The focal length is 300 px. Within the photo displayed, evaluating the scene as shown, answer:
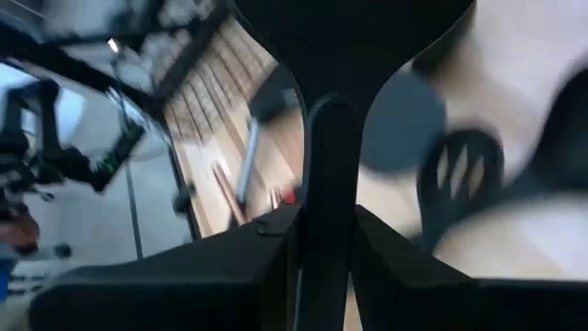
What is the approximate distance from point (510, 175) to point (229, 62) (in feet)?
1.570

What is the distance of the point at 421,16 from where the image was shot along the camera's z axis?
0.087 meters

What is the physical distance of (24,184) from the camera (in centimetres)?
61.1

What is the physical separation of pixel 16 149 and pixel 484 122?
32.07 inches

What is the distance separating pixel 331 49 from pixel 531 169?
222 millimetres

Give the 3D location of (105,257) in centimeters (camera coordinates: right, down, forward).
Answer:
(-162.9, 78.8, 254.0)

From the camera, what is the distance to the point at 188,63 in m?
0.639

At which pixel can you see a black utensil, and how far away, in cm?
(323, 184), 9.1 cm

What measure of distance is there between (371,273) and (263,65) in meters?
0.462

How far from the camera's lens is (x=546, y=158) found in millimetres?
221

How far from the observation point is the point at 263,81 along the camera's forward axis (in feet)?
1.485

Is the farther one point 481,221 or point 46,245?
point 46,245

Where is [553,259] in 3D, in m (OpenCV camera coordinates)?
(0.186, 0.068, 0.213)

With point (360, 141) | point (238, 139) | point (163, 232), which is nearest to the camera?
point (360, 141)

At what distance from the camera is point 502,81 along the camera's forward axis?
266 mm

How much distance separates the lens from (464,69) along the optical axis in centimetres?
28.9

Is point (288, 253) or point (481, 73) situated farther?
point (481, 73)

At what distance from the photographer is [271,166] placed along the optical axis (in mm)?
414
